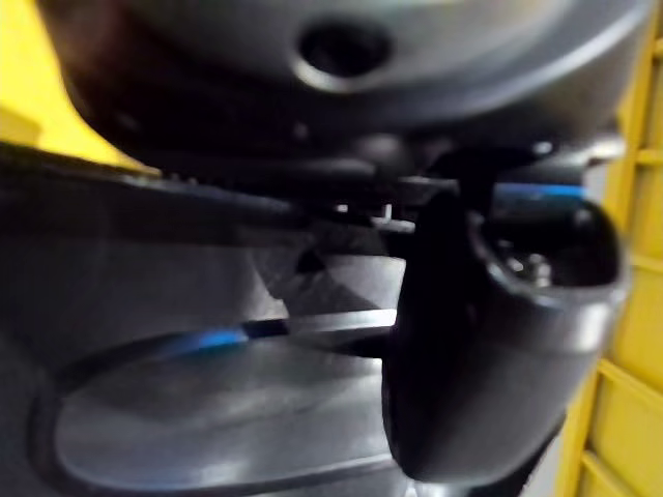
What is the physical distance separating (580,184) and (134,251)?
89mm

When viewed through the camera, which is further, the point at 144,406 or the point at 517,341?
the point at 144,406

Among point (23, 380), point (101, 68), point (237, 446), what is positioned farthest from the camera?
point (237, 446)

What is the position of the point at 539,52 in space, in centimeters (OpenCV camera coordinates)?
(2.4, -2.7, 3.8)

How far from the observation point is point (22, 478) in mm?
71

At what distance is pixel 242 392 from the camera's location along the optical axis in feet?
0.299

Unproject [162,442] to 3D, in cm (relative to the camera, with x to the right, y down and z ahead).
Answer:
(-5.2, 5.1, 8.8)

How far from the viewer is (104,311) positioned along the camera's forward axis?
7.1 centimetres

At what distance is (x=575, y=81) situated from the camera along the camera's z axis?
0.136ft

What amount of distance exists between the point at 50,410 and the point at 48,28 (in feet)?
0.256

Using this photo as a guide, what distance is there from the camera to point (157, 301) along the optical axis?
0.075 meters

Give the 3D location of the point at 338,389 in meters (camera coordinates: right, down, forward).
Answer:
(-0.002, 0.040, 0.100)

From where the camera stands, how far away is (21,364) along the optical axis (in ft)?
0.208

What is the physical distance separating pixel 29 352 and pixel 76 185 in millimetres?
37

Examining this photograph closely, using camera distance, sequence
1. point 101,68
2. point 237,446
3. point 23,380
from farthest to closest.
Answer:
1. point 237,446
2. point 23,380
3. point 101,68

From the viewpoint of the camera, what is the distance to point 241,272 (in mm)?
80

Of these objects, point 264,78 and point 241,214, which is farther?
point 241,214

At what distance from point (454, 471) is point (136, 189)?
90 mm

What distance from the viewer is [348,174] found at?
0.175 ft

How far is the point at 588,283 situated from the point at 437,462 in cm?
4.5

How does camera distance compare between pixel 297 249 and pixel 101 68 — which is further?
pixel 297 249

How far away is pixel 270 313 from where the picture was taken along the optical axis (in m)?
0.085
